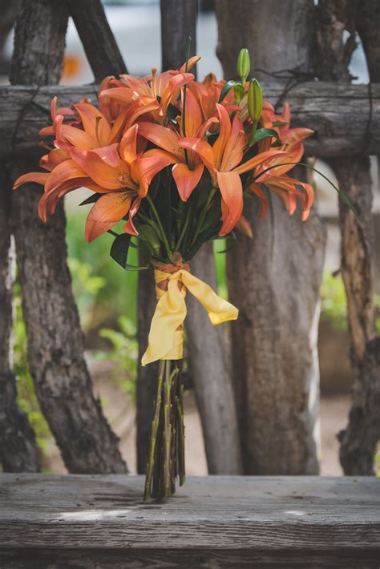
Query: How far is the ribbon bow at (177, 311) away from the orange lily flower at (103, 179)?
Result: 0.157 m
Query: How far is the bridal bouquet at (171, 199) away from the bundled stem at (166, 433)?
Result: 0.241 m
Query: How far is the point at (219, 385) away from the point at (121, 487)?
Result: 0.221 m
Query: How far is the point at (56, 184) away from the point at (277, 39)?
Result: 0.393 m
Query: Please tell me the depth of the ribbon bow at (177, 311) as seen from the camera.
Result: 0.906 m
Query: Tell me if the bundled stem at (166, 433) is beyond 1.3 m from the camera. Yes or no?
Result: no
Query: Distance to the point at (219, 385) exceeds distance to the orange lily flower at (103, 179) by how much?
Result: 0.294 m
Query: For the bridal bouquet at (171, 199) and the point at (277, 39), whose distance to the camera is larger?
Result: the point at (277, 39)
